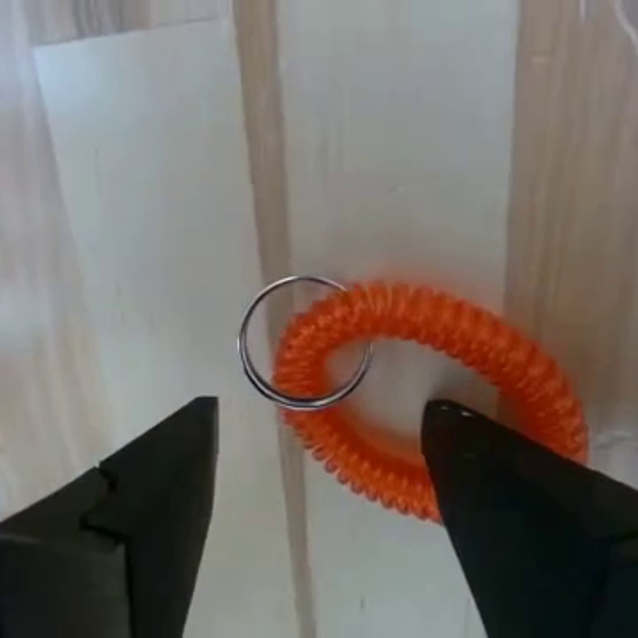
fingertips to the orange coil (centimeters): 3.4
